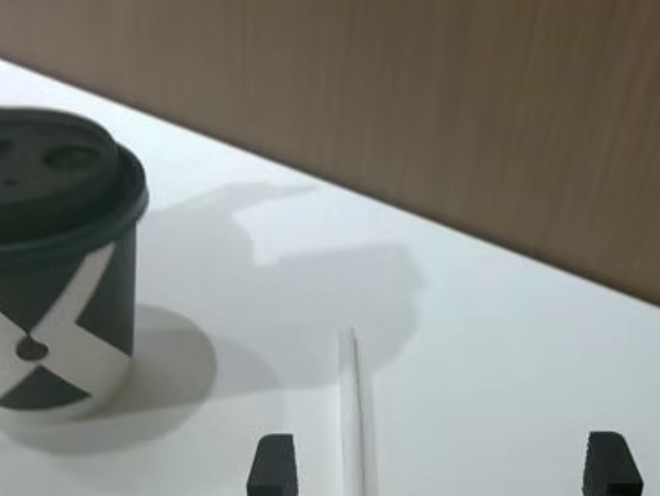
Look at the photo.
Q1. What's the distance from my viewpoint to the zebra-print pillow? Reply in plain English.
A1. I can't answer that: there isn't a zebra-print pillow in the photo.

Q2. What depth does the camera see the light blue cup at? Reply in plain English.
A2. I don't see a light blue cup.

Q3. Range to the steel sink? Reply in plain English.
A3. I can't see the steel sink here.

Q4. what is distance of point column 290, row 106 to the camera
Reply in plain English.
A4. The estimated depth of point column 290, row 106 from the camera is 0.473 meters.

